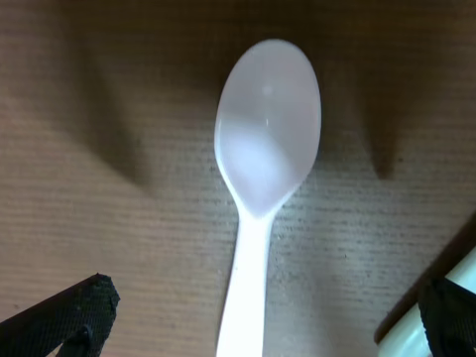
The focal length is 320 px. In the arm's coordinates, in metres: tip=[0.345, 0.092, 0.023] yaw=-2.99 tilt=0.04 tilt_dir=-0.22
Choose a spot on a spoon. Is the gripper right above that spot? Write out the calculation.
Spoon: at (269, 108)
Going straight down, the gripper lands at: (265, 232)
Gap right in the picture ≈ 0.001 m
Gap up in the picture ≈ 0.049 m
Picture right, in the arm's axes = (cos(yaw), sin(yaw)) = (cos(-2.99), sin(-2.99)) = (-0.989, -0.151)
Picture up, in the arm's axes = (-sin(yaw), cos(yaw)) = (0.151, -0.989)
Move = gap right × picture right + gap up × picture up = 0.001 × (-0.989, -0.151) + 0.049 × (0.151, -0.989) = (0.006, -0.049) m
Target = tip + move = (0.345, 0.092) + (0.006, -0.049) = (0.351, 0.043) m
Length of the move = √(0.006² + (-0.049)²) = 0.049 m
Lined up (within 0.02 m)? 0.049 ≥ 0.02, so no
